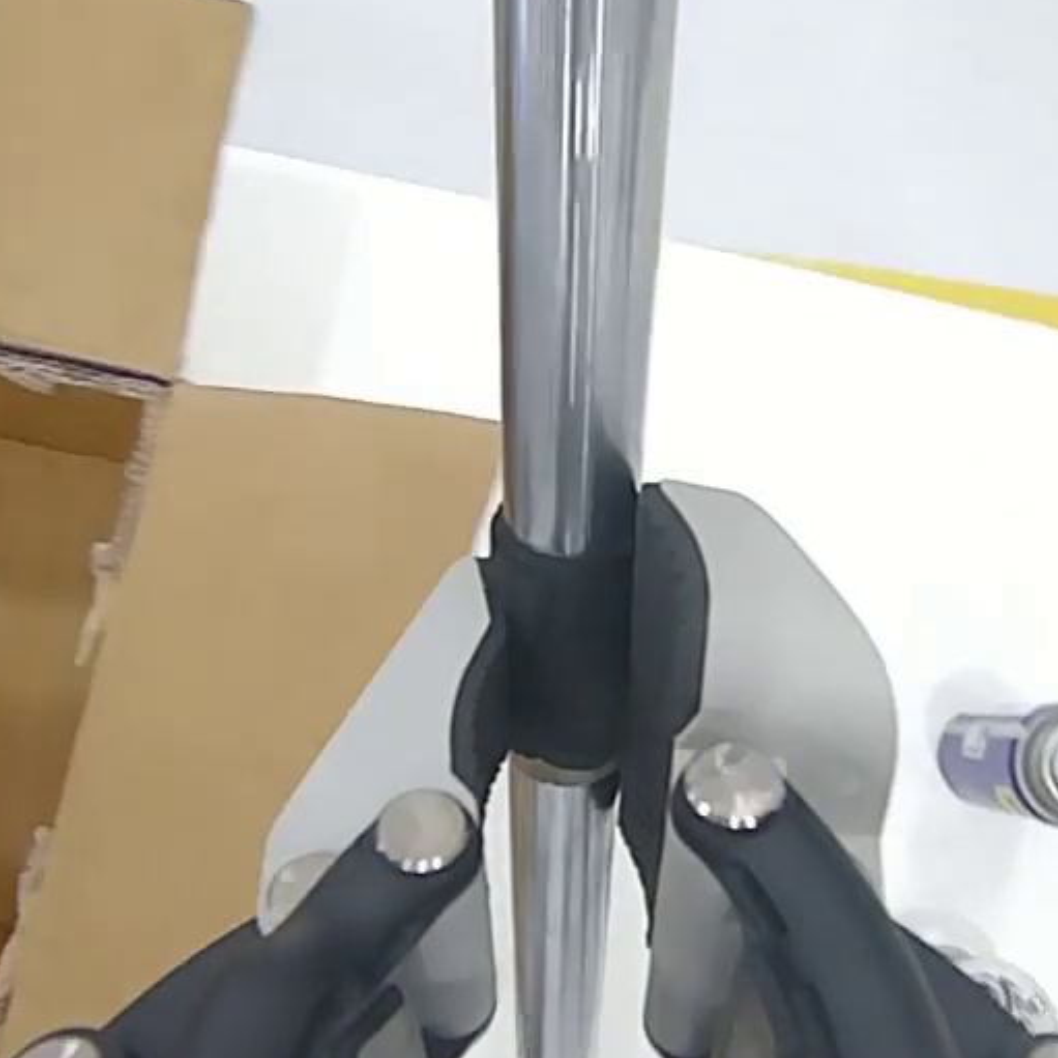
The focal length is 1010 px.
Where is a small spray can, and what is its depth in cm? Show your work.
Position in the image: (1038, 758)
Edge pixels: (1038, 707), (1038, 820)
Span in the image = 820 − 707 = 113 px
True span ≈ 4.1 cm
Distance from the camera = focal length × true span ÷ span in the image = 1010 × 4.1 ÷ 113 = 36.6 cm
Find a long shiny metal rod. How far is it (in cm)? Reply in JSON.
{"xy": [580, 46], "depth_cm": 8.5}
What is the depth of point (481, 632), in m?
0.11
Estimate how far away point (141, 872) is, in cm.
27.5
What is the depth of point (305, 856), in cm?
8.7
